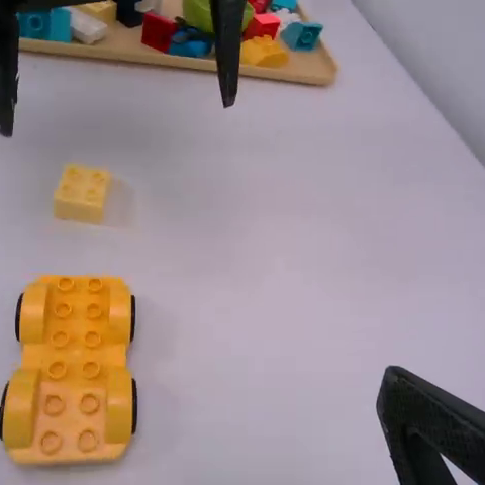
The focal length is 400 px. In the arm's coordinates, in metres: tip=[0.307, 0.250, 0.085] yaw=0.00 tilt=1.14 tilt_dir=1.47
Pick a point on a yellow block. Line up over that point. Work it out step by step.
Yellow block: pixel (82, 193)
Where the gripper would land: (136, 477)
Offset right in the image ≈ -0.050 m
Offset up in the image ≈ 0.162 m
Image right, in the arm's axes = (cos(yaw), sin(yaw)) = (cos(0.00), sin(0.00)) = (1.000, 0.000)
Image up, in the arm's axes = (-sin(yaw), cos(yaw)) = (0.000, 1.000)
Move = offset right × image right + offset up × image up = -0.050 × (1.000, 0.000) + 0.162 × (0.000, 1.000) = (-0.050, 0.162) m
Goal = tip + move = (0.307, 0.250) + (-0.050, 0.162) = (0.257, 0.412) m
Length of the move = √((-0.050)² + 0.162²) = 0.170 m
Lined up before moving (within 0.02 m)? 0.170 ≥ 0.02, so no
